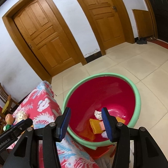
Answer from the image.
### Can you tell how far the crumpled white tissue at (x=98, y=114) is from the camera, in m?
0.403 meters.

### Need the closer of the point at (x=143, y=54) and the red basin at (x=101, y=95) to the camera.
The red basin at (x=101, y=95) sits closer.

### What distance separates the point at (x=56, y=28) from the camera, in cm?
119.6 centimeters.

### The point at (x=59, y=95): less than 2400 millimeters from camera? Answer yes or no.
yes

